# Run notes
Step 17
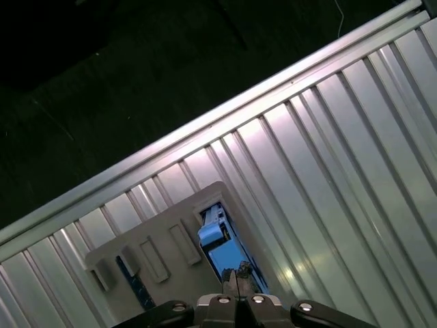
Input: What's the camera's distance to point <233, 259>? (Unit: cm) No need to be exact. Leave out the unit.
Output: 20
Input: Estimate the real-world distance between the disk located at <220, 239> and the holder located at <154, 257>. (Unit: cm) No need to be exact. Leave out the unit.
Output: 17
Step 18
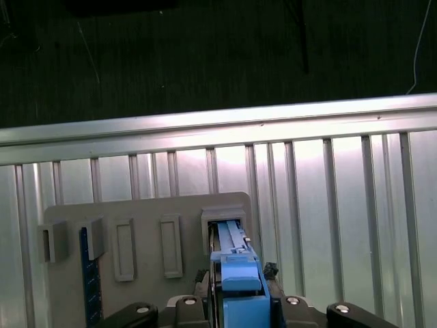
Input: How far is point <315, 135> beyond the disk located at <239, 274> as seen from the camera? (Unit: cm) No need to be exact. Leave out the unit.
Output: 15
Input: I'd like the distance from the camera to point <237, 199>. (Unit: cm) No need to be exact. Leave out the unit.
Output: 27
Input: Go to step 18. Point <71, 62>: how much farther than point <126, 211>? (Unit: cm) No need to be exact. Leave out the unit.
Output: 81
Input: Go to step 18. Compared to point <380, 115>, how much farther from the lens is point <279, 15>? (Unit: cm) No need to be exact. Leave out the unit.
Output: 80
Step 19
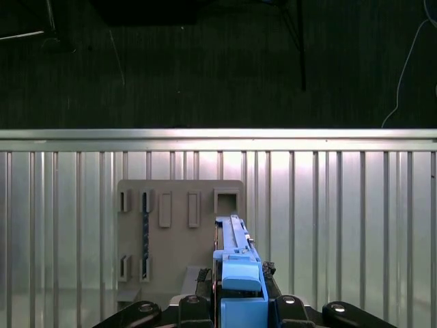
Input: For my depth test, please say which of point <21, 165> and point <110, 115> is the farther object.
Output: point <110, 115>
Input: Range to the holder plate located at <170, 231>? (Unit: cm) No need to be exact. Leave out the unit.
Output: 44
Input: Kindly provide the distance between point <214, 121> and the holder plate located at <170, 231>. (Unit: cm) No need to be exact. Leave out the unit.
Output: 90
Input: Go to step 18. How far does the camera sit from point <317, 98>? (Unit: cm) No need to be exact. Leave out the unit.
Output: 106
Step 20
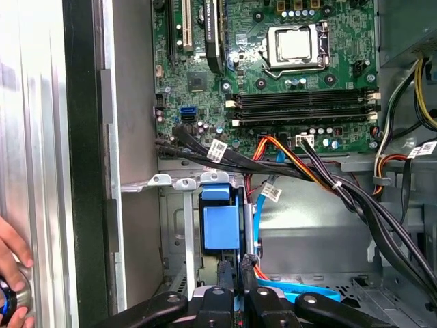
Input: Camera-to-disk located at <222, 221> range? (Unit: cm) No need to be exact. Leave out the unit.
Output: 16
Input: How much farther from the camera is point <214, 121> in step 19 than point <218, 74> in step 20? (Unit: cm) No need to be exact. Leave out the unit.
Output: 97
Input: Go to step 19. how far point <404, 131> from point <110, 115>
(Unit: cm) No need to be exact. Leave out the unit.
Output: 119
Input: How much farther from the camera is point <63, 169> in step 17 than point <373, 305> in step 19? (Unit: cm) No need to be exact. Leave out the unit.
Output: 70
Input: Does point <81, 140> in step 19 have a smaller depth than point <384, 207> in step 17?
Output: no
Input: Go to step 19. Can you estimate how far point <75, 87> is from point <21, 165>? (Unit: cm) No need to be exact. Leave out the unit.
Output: 99
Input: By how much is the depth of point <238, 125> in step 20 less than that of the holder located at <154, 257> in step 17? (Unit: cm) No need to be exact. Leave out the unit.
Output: 6
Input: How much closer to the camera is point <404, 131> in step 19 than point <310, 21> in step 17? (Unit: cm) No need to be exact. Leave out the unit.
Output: 69
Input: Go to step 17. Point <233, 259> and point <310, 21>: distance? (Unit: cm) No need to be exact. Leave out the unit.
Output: 123
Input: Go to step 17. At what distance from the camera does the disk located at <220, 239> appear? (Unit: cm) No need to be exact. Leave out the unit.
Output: 20
